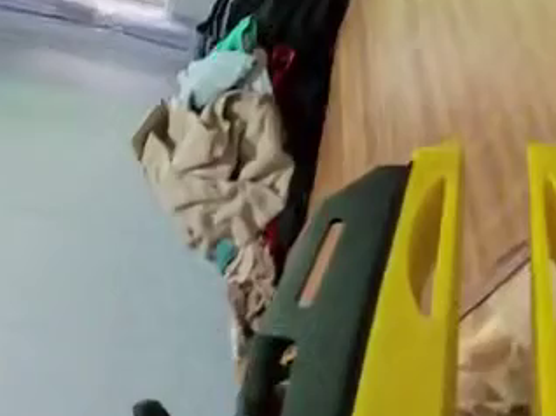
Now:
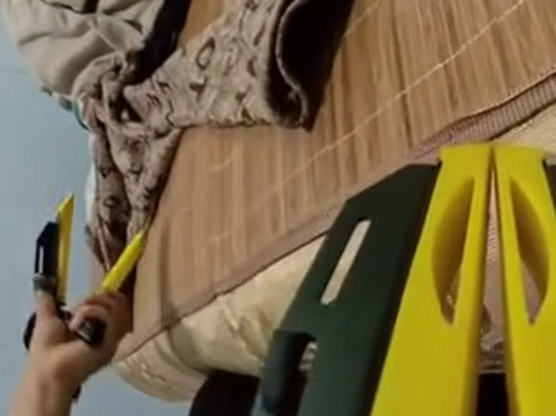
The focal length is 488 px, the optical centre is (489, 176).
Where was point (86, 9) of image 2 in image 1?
[231, 180]
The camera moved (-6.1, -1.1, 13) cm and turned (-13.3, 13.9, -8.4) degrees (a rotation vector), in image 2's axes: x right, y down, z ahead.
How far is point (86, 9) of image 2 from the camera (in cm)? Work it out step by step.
Same point in image 1: (231, 180)
Lens distortion: too large to triangulate
Estimated depth ≈ 59.4 cm
